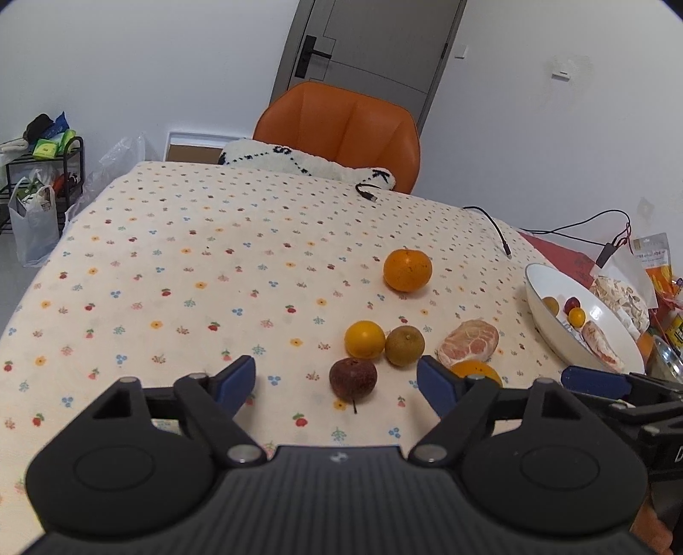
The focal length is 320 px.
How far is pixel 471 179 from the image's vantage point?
1341 millimetres

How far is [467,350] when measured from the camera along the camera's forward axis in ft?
0.69

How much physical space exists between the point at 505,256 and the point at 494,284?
0.13 meters

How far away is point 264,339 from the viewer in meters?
0.19

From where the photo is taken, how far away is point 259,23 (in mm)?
1105

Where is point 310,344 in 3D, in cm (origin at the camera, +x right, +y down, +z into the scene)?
(-1.7, 3.8, 20.0)

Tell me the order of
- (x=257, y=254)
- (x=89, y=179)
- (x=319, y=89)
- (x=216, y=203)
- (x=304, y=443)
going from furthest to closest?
1. (x=89, y=179)
2. (x=319, y=89)
3. (x=216, y=203)
4. (x=257, y=254)
5. (x=304, y=443)

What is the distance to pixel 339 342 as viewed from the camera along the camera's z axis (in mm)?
209

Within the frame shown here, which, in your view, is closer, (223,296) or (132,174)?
(223,296)

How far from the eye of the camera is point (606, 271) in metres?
0.41

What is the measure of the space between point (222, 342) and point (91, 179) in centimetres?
155.9

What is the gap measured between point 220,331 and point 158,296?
5.3 cm

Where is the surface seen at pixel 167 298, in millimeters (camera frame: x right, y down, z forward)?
(-115, 9, 192)

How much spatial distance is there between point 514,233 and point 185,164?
0.62 m

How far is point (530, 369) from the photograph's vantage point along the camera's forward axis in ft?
0.78

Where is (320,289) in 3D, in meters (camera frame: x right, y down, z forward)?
(-0.014, 0.003, 0.251)

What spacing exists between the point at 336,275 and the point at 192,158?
1440mm

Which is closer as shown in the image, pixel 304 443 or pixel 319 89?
pixel 304 443

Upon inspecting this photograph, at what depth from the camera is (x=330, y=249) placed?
12.06 inches

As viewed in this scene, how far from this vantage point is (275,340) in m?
0.19

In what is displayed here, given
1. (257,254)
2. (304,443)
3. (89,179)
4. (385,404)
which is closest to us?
(304,443)

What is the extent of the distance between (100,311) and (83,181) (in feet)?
5.75

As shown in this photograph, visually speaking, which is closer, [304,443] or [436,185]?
[304,443]
